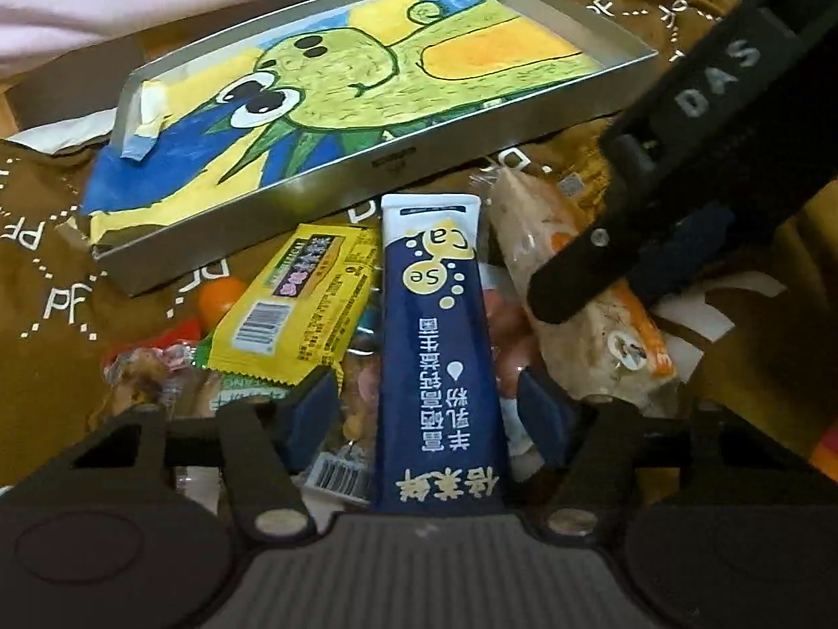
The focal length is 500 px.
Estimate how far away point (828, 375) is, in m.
0.13
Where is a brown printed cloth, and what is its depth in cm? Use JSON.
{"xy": [5, 319], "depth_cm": 20.5}
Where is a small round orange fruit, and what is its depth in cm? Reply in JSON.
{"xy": [221, 295], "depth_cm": 20.7}
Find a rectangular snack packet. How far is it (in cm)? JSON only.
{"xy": [441, 441], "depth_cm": 13.8}
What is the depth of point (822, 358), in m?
0.14
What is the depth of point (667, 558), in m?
0.05
